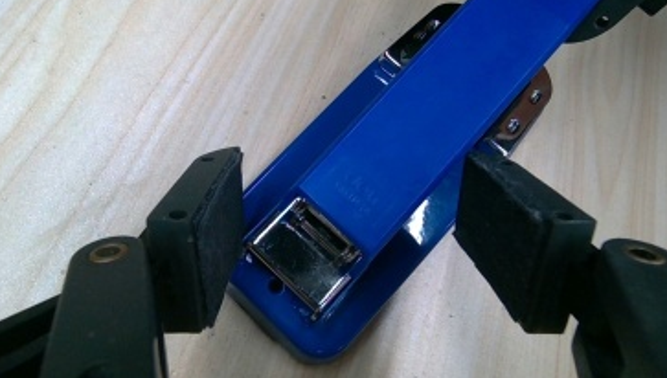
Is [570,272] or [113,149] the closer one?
[570,272]

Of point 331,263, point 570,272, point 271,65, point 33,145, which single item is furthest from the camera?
point 271,65

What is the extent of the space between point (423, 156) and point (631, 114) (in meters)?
0.140

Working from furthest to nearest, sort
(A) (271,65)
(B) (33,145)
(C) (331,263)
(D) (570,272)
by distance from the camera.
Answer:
(A) (271,65) > (B) (33,145) > (C) (331,263) > (D) (570,272)

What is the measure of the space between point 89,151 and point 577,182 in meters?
0.169

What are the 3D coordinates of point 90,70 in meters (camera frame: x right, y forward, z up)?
(-0.076, 0.123, 0.037)

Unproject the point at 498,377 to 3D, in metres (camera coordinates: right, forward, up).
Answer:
(0.049, 0.120, -0.056)

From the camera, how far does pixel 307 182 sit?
0.280 ft

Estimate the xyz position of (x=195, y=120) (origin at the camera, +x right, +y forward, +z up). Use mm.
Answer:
(-44, 125, 22)

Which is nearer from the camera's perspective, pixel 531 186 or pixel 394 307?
pixel 531 186

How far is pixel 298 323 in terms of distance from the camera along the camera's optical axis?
0.095m

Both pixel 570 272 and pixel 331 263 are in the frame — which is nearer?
pixel 570 272

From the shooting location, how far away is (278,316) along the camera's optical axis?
94 millimetres

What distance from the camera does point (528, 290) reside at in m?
0.073

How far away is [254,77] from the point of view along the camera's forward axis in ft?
0.442

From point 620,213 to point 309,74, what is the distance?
12.8 cm

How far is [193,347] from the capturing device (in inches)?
4.10

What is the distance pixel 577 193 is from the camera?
0.150 metres

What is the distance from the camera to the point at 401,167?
0.087 meters

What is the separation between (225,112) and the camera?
128mm

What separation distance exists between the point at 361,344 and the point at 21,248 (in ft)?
0.310

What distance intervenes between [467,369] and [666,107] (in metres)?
0.154
